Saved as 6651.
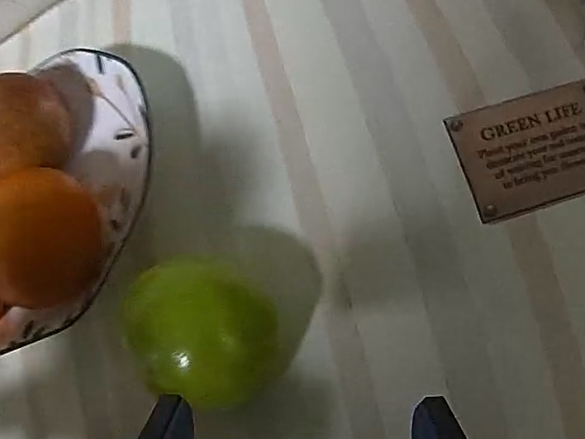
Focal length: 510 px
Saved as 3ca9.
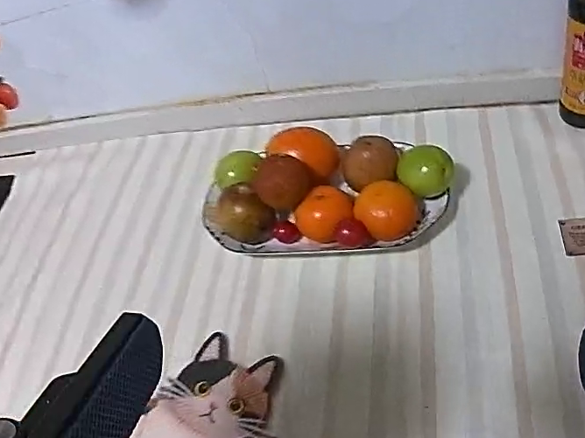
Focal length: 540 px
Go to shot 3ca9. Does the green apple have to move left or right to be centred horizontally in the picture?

left

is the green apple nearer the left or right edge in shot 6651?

left

